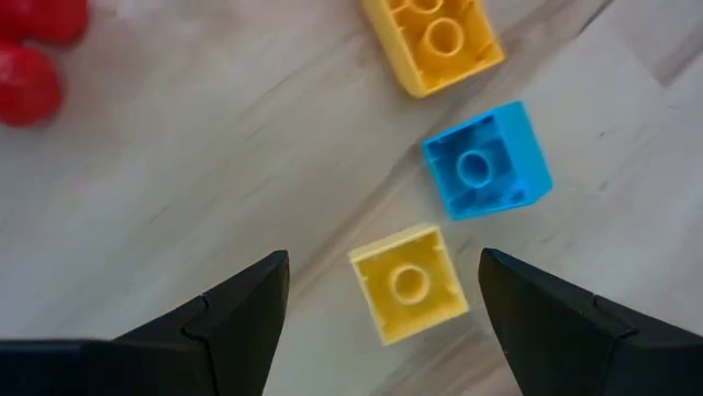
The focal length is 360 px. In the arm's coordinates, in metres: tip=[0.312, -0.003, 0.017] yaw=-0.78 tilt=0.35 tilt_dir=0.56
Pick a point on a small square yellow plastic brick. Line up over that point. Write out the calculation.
Small square yellow plastic brick: at (413, 293)
Where the gripper would land: (381, 256)
Error right in the image ≈ 0.011 m
Error up in the image ≈ -0.013 m
Image right, in the arm's axes = (cos(yaw), sin(yaw)) = (cos(-0.78), sin(-0.78)) = (0.711, -0.703)
Image up, in the arm's axes = (-sin(yaw), cos(yaw)) = (0.703, 0.711)
Move = error right × image right + error up × image up = 0.011 × (0.711, -0.703) + (-0.013) × (0.703, 0.711) = (-0.001, -0.017) m
Goal = tip + move = (0.312, -0.003) + (-0.001, -0.017) = (0.311, -0.020) m
Distance to move = √((-0.001)² + (-0.017)²) = 0.017 m
Lined up before moving (within 0.02 m)? 0.017 < 0.02, so yes
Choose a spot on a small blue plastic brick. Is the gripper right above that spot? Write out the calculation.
Small blue plastic brick: at (484, 158)
Where the gripper would land: (381, 256)
Error right in the image ≈ 0.033 m
Error up in the image ≈ 0.033 m
Image right, in the arm's axes = (cos(yaw), sin(yaw)) = (cos(-0.78), sin(-0.78)) = (0.711, -0.703)
Image up, in the arm's axes = (-sin(yaw), cos(yaw)) = (0.703, 0.711)
Move = error right × image right + error up × image up = 0.033 × (0.711, -0.703) + 0.033 × (0.703, 0.711) = (0.047, 0.000) m
Goal = tip + move = (0.312, -0.003) + (0.047, 0.000) = (0.359, -0.003) m
Distance to move = √(0.047² + 0.000²) = 0.047 m
Lined up (within 0.02 m)? 0.047 ≥ 0.02, so no
